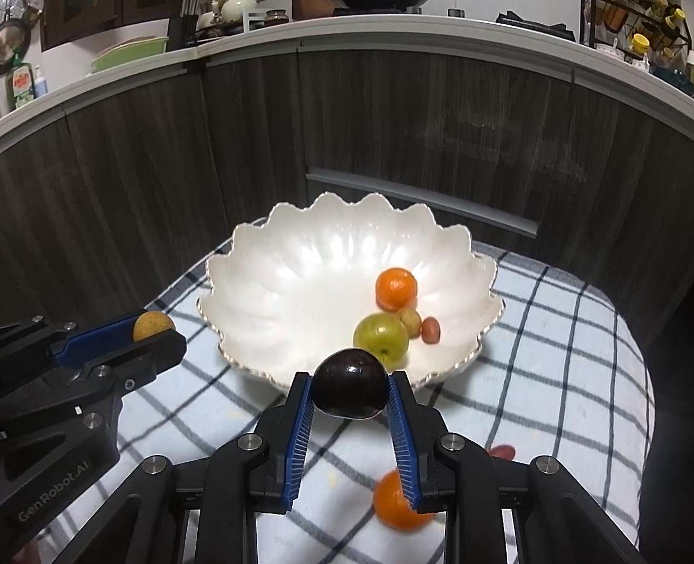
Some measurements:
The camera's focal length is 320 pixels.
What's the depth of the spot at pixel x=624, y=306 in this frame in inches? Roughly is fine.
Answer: approximately 22 in
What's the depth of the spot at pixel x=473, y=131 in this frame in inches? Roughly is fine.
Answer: approximately 22 in
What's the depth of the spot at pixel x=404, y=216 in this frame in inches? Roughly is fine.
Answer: approximately 15 in
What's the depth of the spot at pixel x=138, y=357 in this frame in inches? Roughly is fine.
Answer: approximately 4 in
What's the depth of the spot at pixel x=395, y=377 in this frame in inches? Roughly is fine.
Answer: approximately 4 in
